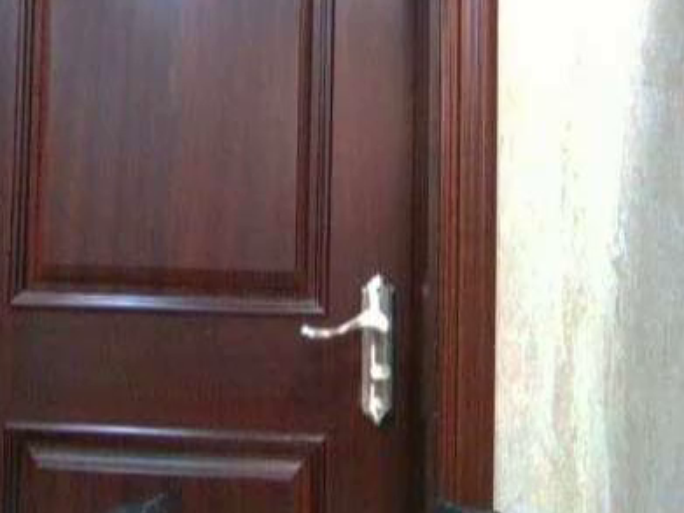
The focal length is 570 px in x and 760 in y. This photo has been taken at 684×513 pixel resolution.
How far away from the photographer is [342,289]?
0.78m

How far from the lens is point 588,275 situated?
2.333 ft

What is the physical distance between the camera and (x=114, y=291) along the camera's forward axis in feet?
2.48

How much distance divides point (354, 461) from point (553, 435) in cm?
24.6

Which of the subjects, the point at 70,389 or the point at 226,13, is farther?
the point at 226,13

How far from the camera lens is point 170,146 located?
78.2 centimetres

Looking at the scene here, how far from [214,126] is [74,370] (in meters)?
0.32

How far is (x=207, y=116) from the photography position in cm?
79.0

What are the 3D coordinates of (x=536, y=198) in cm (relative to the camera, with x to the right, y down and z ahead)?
(22.6, -4.9, 71.6)

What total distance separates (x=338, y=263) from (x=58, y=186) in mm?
397

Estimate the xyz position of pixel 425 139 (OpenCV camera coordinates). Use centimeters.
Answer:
(10.3, -11.0, 76.1)

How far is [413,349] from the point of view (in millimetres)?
758

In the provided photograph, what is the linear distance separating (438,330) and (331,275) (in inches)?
6.54

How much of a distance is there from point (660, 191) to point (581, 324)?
150mm

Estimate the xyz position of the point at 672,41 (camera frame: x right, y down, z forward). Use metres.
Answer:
(0.386, -0.188, 0.748)

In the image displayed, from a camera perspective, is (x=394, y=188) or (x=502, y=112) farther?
(x=394, y=188)

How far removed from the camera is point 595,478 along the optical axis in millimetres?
688

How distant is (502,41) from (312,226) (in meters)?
0.29

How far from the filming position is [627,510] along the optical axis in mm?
687

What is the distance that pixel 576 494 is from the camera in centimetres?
68.4
